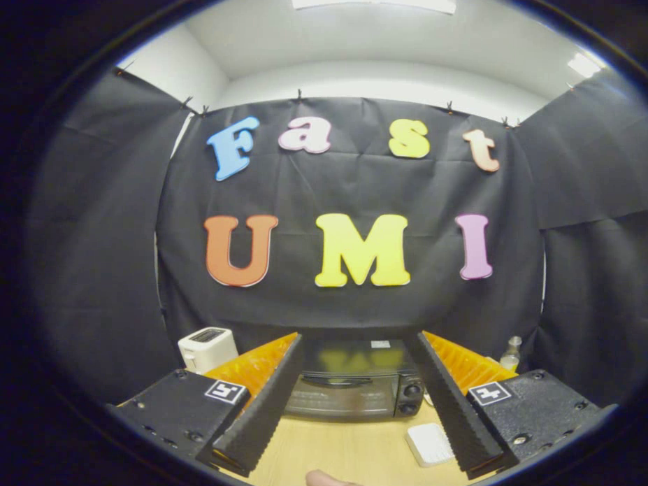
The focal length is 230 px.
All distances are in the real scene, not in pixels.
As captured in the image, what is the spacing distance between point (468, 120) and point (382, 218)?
91.7 centimetres

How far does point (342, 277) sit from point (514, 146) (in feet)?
4.134

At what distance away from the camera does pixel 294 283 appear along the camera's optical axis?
0.815 meters

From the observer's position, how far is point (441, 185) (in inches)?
33.36

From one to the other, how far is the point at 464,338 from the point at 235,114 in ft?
5.550

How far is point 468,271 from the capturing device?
2.473 feet

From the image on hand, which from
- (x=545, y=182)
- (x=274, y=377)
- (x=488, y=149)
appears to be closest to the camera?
(x=274, y=377)

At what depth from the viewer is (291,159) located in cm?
90.2

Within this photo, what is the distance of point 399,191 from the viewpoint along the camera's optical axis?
86.4 centimetres

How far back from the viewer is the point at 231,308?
809 mm

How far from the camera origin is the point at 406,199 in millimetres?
859

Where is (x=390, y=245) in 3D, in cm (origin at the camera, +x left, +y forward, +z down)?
(-24.9, 82.5, 0.9)

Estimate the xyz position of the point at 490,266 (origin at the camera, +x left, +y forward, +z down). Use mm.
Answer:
(-684, 744, 112)

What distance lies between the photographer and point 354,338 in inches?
29.67

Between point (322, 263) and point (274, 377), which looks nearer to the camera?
point (274, 377)

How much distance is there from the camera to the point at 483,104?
0.899 metres

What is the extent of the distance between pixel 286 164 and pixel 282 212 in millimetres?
248

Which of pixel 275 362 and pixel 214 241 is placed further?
pixel 214 241

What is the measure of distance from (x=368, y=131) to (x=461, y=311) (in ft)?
3.270

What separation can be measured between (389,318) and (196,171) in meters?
1.137

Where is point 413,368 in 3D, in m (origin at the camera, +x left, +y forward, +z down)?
(-0.181, 0.387, 0.316)

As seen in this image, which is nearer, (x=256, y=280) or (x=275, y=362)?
(x=275, y=362)

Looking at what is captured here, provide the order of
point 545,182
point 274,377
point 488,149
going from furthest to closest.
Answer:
point 488,149 > point 545,182 > point 274,377
